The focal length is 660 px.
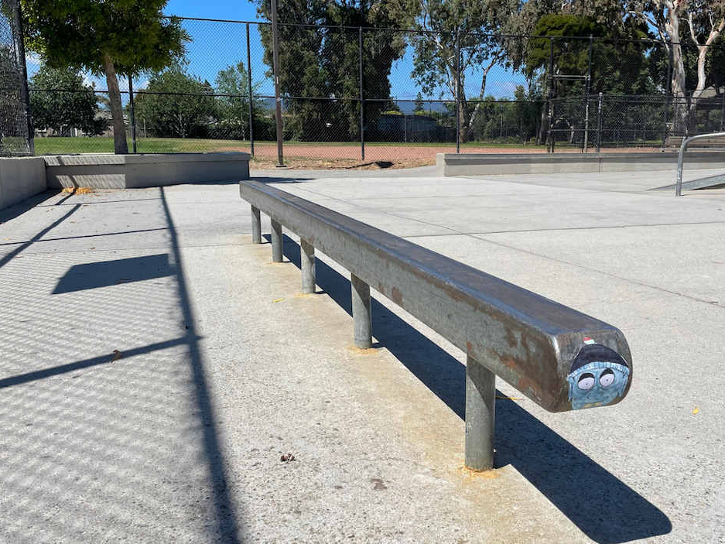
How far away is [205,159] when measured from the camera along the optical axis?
48.2 feet

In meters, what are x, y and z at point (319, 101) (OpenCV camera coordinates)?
(-1.77, -7.16, 27.82)

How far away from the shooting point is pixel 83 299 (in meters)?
4.58

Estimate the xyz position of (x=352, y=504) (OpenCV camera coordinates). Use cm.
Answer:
(-3, 72, 205)

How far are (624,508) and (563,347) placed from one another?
79 cm

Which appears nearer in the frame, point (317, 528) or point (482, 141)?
point (317, 528)

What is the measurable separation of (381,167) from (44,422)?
1894 cm

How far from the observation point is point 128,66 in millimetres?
14947

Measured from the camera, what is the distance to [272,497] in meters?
2.10

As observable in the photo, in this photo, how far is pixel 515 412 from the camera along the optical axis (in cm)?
273

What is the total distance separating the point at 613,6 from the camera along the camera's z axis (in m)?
40.7

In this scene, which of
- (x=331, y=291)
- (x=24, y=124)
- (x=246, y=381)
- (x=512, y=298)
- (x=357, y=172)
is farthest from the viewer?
(x=357, y=172)

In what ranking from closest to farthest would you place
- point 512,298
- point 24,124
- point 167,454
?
1. point 512,298
2. point 167,454
3. point 24,124

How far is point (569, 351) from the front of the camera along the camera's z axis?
5.05 ft

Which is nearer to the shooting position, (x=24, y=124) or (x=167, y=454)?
(x=167, y=454)

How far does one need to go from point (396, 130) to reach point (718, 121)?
12.6 metres

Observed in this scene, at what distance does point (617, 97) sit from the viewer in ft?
70.6

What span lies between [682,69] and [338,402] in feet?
126

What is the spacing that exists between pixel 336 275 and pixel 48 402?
108 inches

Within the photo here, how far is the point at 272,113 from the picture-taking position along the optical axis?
2721 cm

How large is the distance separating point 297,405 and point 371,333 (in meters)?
0.78

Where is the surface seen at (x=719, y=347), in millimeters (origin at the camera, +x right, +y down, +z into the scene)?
(1891, 401, 3399)

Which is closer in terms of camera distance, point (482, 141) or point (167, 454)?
point (167, 454)
